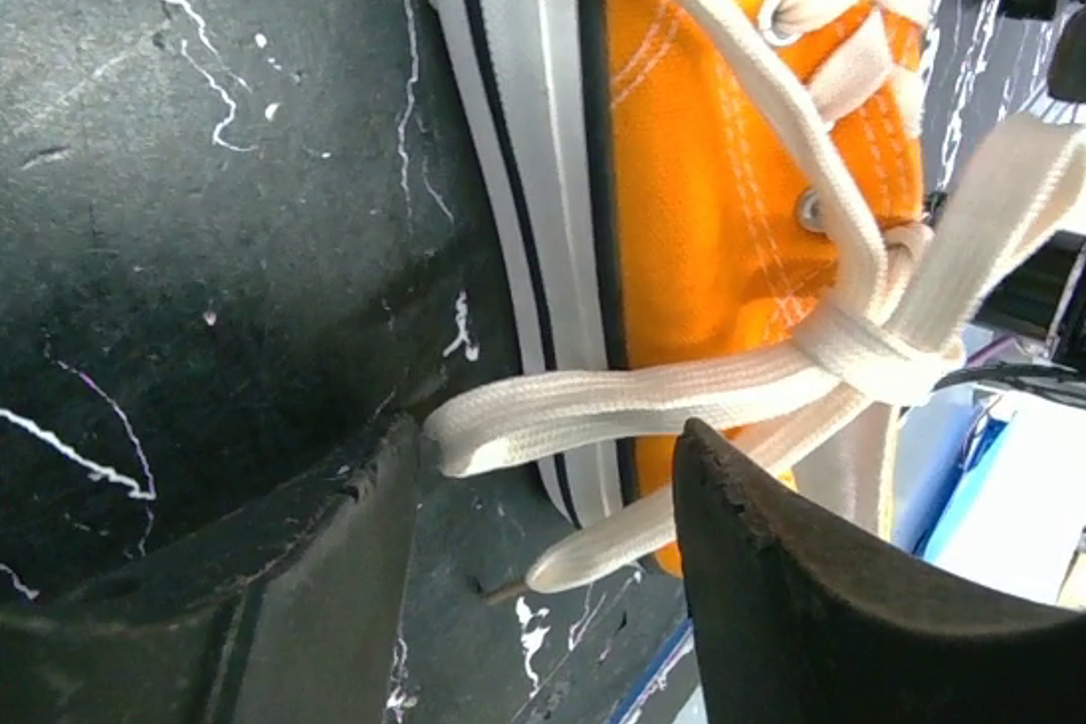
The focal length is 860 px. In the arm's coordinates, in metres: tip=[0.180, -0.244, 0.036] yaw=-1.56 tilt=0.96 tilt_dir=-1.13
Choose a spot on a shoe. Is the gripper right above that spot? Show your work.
Shoe: pixel (684, 54)
Spot straight below the gripper: (438, 382)
Error right in the image: about 0.018 m
Error up in the image: about 0.063 m
Image right, in the arm's axes = (cos(yaw), sin(yaw)) = (cos(-1.56), sin(-1.56)) = (0.011, -1.000)
Image up, in the arm's axes = (-sin(yaw), cos(yaw)) = (1.000, 0.011)
Move = error right * image right + error up * image up = 0.018 * (0.011, -1.000) + 0.063 * (1.000, 0.011) = (0.063, -0.017) m
Target = tip + move = (0.180, -0.244) + (0.063, -0.017) = (0.243, -0.261) m
Length of the move = sqrt(0.063^2 + (-0.017)^2) = 0.065 m
Lined up (within 0.02 m)? 0.065 >= 0.02, so no
